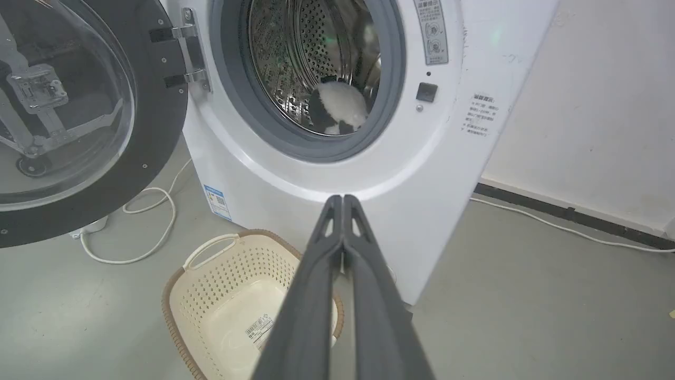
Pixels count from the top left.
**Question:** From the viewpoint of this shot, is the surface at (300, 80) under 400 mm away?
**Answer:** nope

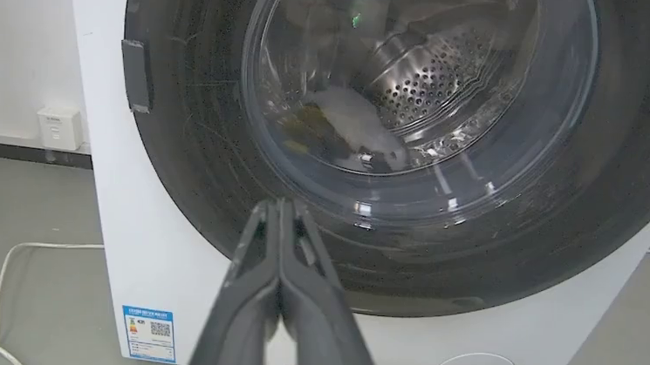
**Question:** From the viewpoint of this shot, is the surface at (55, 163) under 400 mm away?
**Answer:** nope

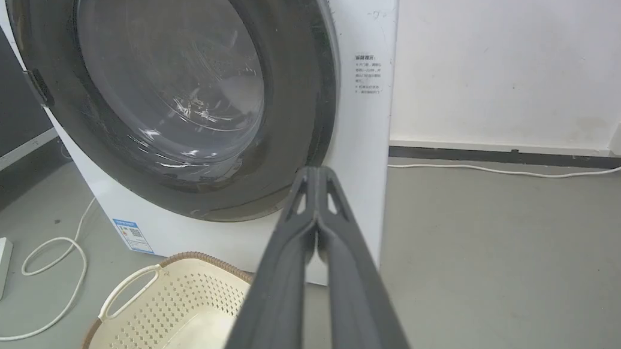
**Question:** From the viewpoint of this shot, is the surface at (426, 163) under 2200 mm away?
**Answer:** yep

